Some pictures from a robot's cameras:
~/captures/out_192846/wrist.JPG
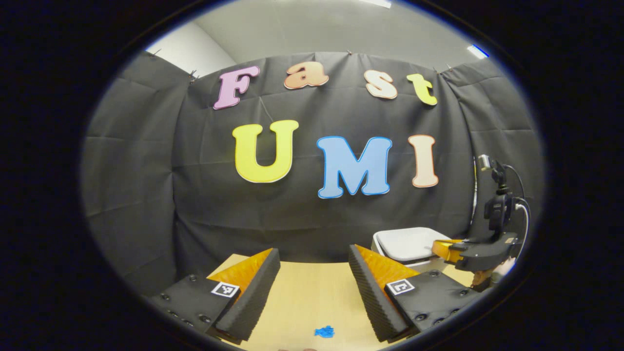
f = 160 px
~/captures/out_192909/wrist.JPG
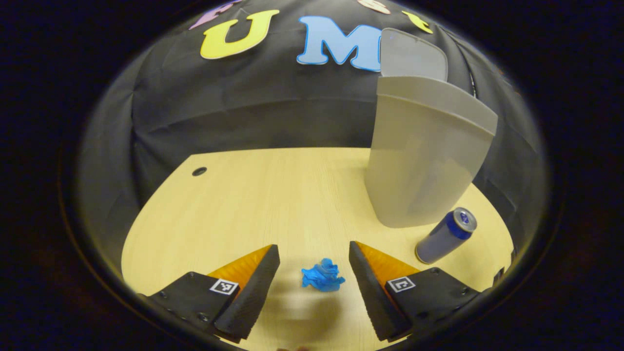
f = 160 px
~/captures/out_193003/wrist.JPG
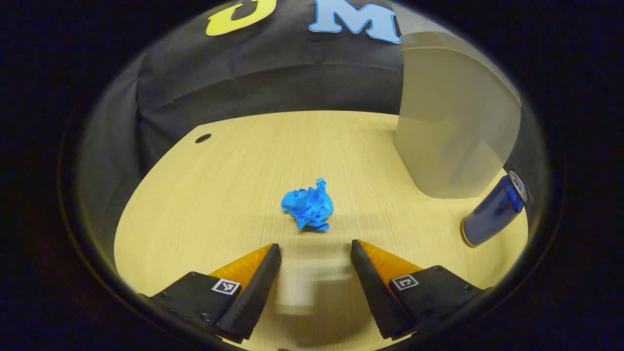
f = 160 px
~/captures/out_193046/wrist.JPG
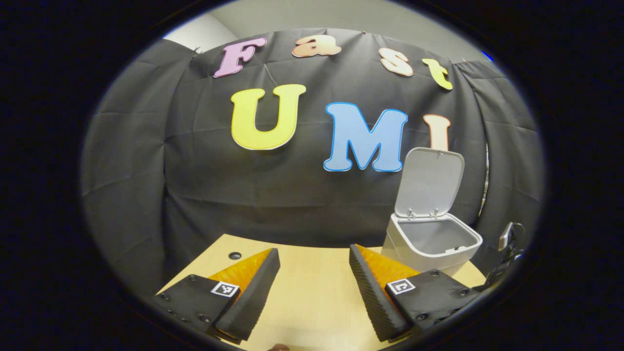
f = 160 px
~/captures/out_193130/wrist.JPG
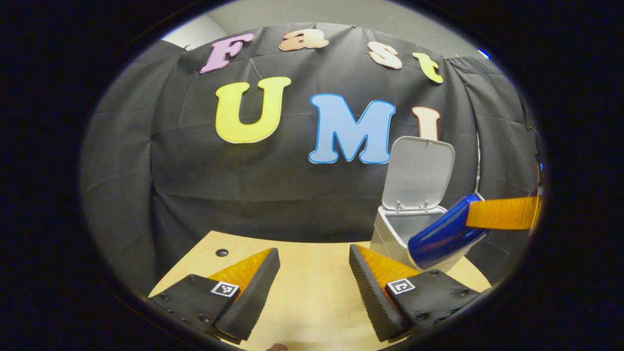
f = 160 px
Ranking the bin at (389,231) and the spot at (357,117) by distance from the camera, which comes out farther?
the spot at (357,117)
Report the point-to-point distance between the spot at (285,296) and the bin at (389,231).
37.0 cm
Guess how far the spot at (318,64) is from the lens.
55.7 cm
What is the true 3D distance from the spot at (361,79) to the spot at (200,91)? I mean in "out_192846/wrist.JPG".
113.2 cm
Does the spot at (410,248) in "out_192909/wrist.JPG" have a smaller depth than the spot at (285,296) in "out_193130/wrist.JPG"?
yes
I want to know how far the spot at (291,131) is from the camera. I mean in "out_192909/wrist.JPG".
61.0 cm
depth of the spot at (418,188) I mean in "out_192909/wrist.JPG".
18.8 cm
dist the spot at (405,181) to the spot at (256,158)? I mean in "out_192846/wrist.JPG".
82.0 cm
